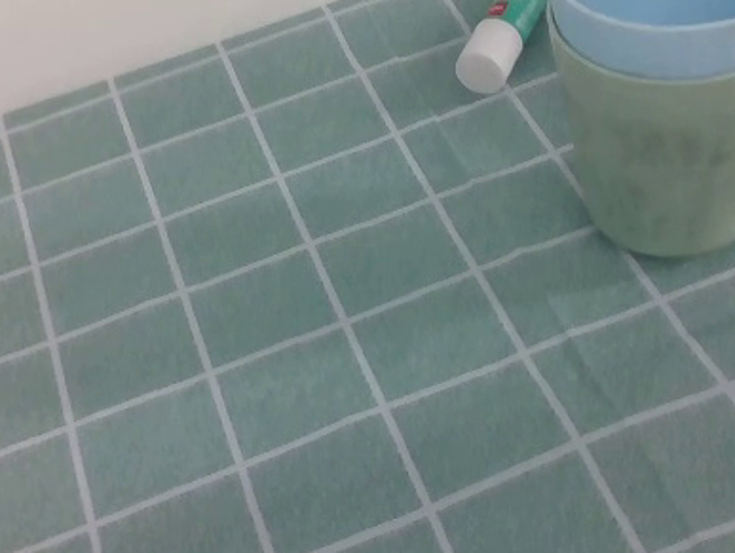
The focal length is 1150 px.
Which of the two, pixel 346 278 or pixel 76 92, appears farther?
pixel 76 92

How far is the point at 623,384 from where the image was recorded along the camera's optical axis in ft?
1.17

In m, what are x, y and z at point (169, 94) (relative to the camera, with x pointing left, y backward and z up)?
(0.084, -0.500, 0.078)

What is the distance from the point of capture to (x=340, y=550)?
1.094ft

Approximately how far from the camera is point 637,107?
326 millimetres

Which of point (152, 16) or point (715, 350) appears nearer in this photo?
point (715, 350)

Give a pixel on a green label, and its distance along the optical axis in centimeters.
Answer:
(506,14), 46.6 centimeters

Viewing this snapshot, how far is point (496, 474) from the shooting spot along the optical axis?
13.44 inches

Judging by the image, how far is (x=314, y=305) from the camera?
1.319 ft

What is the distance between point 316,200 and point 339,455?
11.8cm

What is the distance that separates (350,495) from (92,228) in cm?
16.7

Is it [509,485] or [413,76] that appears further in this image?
[413,76]

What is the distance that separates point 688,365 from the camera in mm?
356

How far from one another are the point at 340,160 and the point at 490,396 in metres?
0.13

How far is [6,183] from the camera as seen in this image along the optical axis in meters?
0.48

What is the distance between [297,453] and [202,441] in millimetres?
33

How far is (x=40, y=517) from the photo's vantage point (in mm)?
360

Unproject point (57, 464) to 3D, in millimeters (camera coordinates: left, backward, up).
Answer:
(100, -374, -61)
